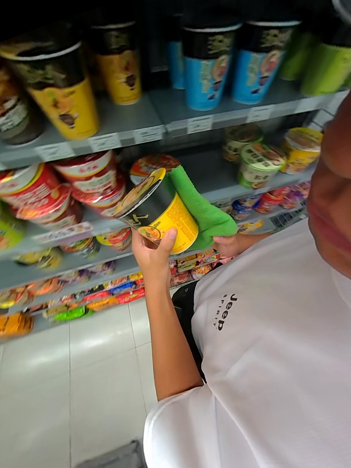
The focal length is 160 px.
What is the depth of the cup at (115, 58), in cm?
36.3
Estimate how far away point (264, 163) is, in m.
0.521
